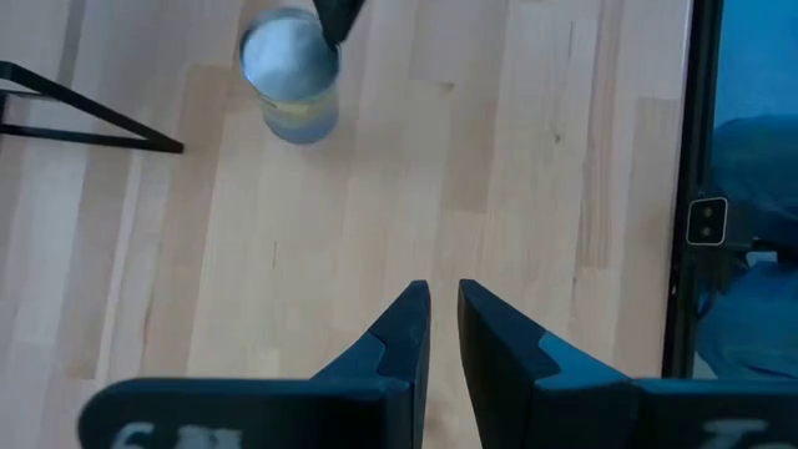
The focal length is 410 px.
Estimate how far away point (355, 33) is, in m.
0.424
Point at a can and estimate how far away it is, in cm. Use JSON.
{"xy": [289, 60], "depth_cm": 27.2}
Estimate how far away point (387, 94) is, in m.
0.419
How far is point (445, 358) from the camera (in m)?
0.401
